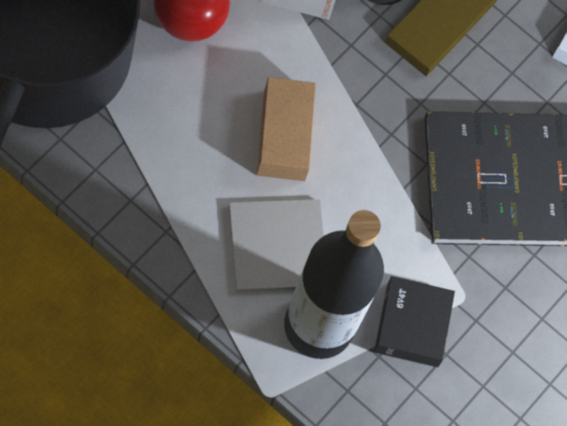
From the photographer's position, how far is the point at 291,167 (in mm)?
2078

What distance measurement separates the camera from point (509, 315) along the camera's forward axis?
2087mm

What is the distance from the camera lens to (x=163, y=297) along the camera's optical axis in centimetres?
204.6

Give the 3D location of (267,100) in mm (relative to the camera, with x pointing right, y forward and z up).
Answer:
(-17, 2100, 123)

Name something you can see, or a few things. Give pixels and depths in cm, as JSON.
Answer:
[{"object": "bottle", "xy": [335, 288], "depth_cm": 185.6}]

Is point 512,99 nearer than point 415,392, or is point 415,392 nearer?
point 415,392

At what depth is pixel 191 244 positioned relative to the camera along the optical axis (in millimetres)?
2069

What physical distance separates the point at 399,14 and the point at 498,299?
0.354m

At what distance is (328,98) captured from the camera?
215.2 cm

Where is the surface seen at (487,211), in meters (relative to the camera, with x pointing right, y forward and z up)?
(0.223, 2.108, 0.002)

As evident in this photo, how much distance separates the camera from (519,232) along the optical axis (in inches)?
82.81

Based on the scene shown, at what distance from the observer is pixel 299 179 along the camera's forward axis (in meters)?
2.107

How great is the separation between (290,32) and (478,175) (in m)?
0.268

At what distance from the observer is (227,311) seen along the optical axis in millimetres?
2047

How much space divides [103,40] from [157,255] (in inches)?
10.10

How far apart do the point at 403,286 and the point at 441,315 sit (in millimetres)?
50
